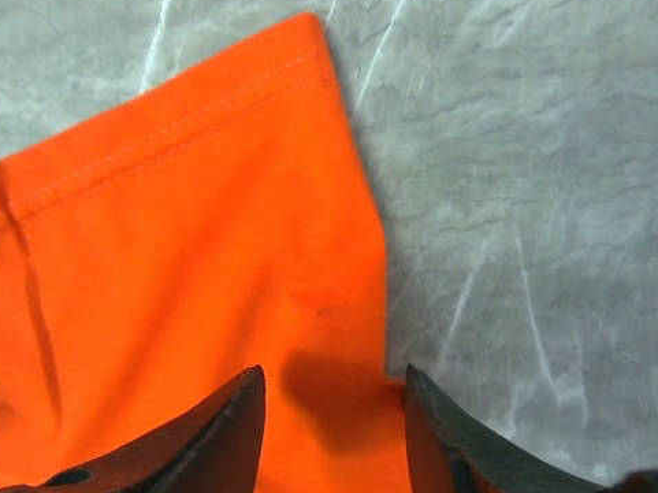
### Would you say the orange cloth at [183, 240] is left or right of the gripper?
Left, as far as I can tell.

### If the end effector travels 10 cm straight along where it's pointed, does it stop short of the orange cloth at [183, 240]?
No.

